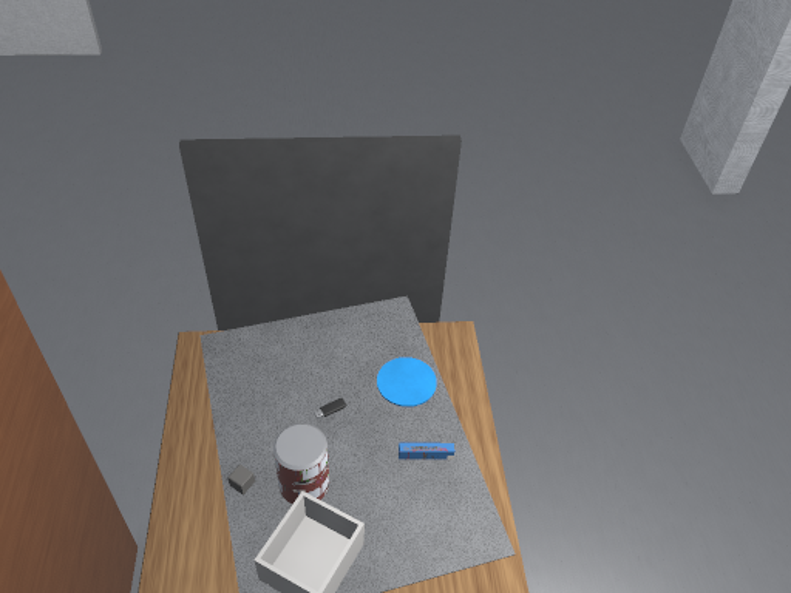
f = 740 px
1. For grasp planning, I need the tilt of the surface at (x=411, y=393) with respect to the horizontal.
0 deg
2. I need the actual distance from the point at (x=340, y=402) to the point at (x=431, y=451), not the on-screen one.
17.3 cm
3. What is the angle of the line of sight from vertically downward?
43 deg
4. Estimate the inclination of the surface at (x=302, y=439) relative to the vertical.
90 deg
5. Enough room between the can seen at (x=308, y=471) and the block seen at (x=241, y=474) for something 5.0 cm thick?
no
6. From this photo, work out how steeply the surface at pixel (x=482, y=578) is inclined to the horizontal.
0 deg
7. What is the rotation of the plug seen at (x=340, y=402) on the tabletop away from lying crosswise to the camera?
31 deg
